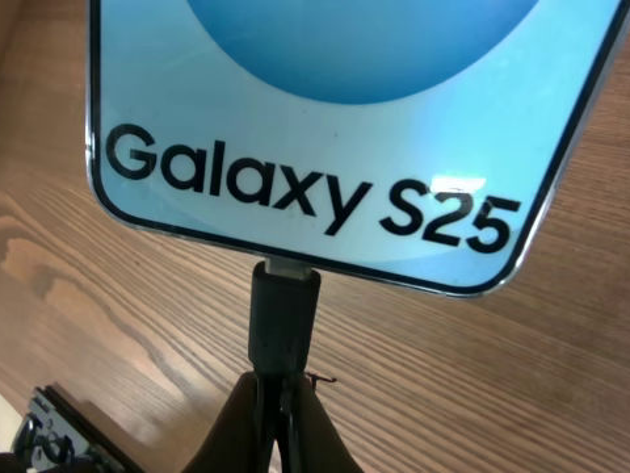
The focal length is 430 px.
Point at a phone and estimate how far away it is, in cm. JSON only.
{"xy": [337, 135], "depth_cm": 6.2}
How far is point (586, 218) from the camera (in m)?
0.283
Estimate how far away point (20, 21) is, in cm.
71.7
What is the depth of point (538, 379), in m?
0.279
